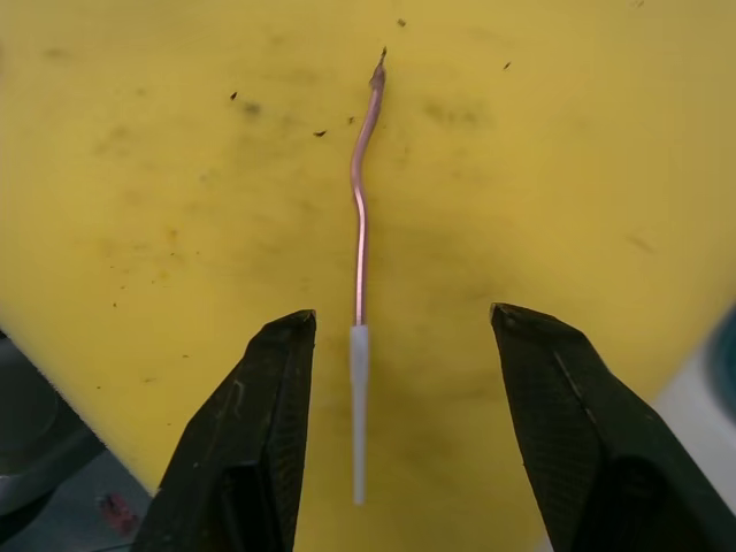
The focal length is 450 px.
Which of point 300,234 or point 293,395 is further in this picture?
point 300,234

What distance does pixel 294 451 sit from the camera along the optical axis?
0.259ft

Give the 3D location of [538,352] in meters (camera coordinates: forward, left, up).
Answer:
(0.077, -0.029, -0.013)

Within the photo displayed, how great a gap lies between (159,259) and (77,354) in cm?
3.4

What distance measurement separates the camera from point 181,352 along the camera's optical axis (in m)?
0.13

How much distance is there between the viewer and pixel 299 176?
0.445ft

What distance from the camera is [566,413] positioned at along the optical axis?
0.220 ft

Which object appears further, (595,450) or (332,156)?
(332,156)

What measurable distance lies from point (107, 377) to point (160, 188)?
0.184 feet

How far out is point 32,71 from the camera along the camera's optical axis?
13.3 cm

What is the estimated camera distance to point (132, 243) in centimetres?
12.9

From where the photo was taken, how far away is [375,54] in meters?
0.14

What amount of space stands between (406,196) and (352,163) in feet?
0.06

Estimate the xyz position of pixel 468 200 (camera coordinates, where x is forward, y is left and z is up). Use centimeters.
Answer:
(13.8, -3.0, 2.3)

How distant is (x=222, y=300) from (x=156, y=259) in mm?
23

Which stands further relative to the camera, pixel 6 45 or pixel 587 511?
pixel 6 45

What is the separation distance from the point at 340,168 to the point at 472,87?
51 millimetres

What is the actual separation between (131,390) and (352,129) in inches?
3.90

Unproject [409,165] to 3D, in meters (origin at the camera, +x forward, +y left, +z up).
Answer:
(0.139, -0.012, 0.034)

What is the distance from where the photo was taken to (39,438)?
265 millimetres

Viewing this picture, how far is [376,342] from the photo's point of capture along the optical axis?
5.00 inches
